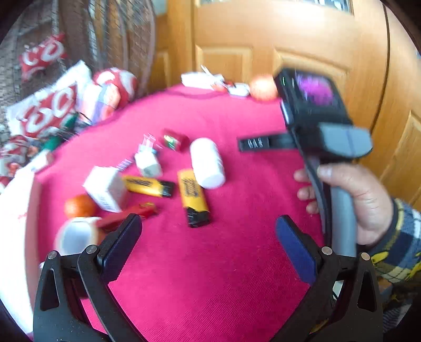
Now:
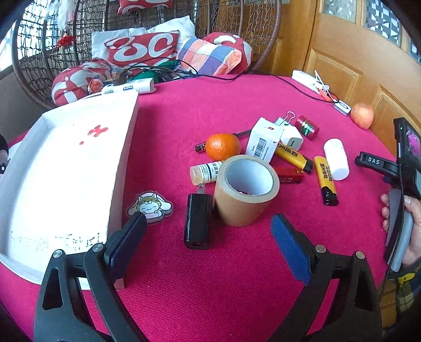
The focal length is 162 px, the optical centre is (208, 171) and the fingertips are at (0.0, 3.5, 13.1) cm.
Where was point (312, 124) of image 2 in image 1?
[176, 134]
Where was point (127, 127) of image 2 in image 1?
[27, 209]
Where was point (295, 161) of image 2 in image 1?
[150, 191]
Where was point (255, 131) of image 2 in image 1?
[87, 188]
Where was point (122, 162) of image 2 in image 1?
[28, 241]
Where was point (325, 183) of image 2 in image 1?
[188, 203]
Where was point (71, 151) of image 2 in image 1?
[7, 238]
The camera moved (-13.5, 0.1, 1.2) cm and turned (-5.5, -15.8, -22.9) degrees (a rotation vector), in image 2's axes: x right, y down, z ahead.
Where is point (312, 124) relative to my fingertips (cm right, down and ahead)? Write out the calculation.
In image 1: (176, 134)
Lens distortion: too large to triangulate
Estimated depth ≈ 23.4 cm
Right of the camera ≈ 18.3 cm
Down from the camera ≈ -8.4 cm
Offset = (right, down, depth) − fingertips = (18.3, -8.4, 23.4) − (0.0, 3.5, 13.1) = (18.3, -11.9, 10.3) cm
Would closing now pinch that exact spot? no
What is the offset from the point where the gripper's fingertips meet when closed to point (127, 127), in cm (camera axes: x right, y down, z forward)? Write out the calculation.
In image 1: (27, 209)
Lens distortion: too large to triangulate
Estimated depth ≈ 17.0 cm
Right of the camera ≈ -9.5 cm
Down from the camera ≈ -5.2 cm
Offset = (right, down, depth) − fingertips = (-9.5, -5.2, 17.0) − (0.0, 3.5, 13.1) = (-9.5, -8.7, 3.9) cm
Would closing now pinch that exact spot? no
